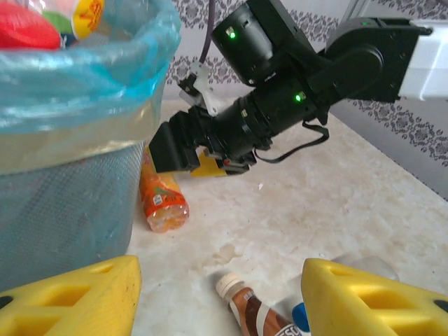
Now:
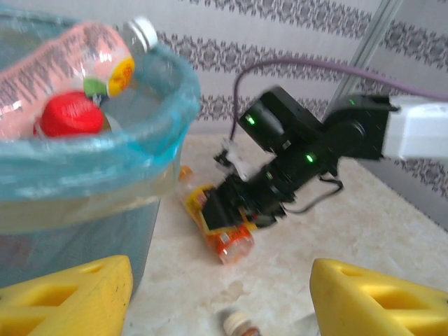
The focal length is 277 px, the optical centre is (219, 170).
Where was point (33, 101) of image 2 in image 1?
out of view
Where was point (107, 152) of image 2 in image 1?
[63, 72]
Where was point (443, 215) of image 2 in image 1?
[430, 176]
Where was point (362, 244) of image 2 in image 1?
[353, 205]
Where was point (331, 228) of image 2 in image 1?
[322, 190]
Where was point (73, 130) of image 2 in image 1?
[16, 43]
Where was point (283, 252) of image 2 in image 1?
[274, 214]
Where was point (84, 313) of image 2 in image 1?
on the gripper
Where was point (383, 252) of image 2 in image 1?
[373, 212]
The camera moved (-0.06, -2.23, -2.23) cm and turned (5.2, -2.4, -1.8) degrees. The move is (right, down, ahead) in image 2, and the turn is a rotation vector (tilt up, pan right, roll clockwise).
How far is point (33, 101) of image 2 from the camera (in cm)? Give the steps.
Same point in image 1: out of view, so can't triangulate
Depth by eye ≈ 22.9 cm
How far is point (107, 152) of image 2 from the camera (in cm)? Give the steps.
Same point in image 1: (63, 72)
Lens distortion: small
With the camera's turn undone = (63, 72) rotated by (-5.2, 2.4, 1.8) degrees = (85, 97)
Parallax in y = 97 - 152 = -55 px
Pixels from centre = 97 - 170 = -73 px
Depth = (focal length * move down - pixels from centre * move ahead) / parallax = (277 * (-2.23) - (-73) * (-2.23)) / (-55) = (-617.71 - 162.79) / (-55) = -780.5 / (-55) = 14.2 cm
